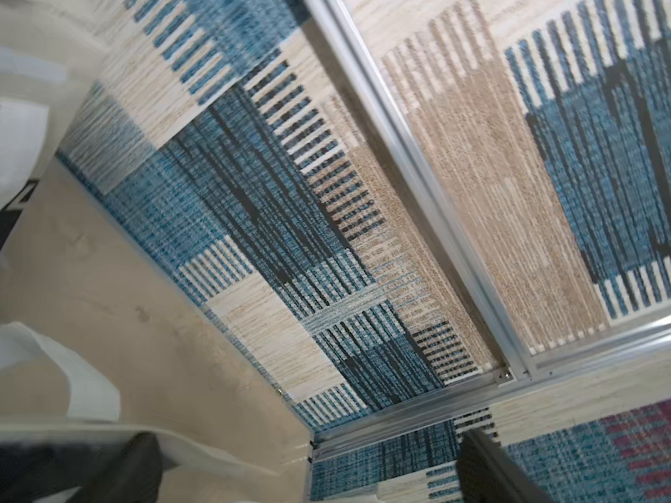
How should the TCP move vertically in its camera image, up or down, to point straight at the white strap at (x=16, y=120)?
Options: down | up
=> up
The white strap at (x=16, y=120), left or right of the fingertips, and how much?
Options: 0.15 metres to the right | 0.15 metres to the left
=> 0.15 metres to the left
